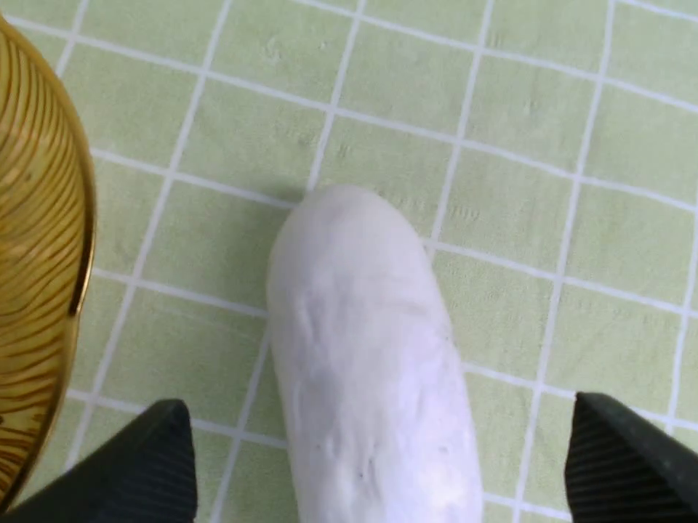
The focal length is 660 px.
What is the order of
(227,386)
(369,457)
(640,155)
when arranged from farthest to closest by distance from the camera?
1. (640,155)
2. (227,386)
3. (369,457)

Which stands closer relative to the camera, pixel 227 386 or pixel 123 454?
pixel 123 454

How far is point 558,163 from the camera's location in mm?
238

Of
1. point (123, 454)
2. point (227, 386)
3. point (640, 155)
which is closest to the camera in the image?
point (123, 454)

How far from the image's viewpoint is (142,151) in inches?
8.83

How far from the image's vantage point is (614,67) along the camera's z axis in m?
0.25

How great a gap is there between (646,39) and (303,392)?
190 mm

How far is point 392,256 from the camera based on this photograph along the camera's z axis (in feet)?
0.59

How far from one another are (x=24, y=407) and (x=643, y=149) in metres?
0.22

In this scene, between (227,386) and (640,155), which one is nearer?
(227,386)

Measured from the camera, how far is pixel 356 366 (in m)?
0.17

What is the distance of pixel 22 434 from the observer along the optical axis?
17.4 centimetres

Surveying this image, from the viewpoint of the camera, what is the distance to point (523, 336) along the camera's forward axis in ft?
0.73

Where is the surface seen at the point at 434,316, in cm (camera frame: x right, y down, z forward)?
(2.3, 1.5, 17.6)

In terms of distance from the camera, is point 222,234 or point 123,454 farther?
point 222,234

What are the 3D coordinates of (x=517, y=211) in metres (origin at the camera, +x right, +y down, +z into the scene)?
(0.060, -0.018, 0.233)

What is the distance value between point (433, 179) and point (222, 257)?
0.08 m

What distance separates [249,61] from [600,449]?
182mm

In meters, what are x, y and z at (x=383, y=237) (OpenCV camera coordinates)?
(0.010, -0.007, 0.183)

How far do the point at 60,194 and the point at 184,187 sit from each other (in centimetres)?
4.4

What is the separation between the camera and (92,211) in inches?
7.07

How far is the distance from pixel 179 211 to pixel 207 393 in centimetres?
6.1

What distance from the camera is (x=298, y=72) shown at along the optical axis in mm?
236
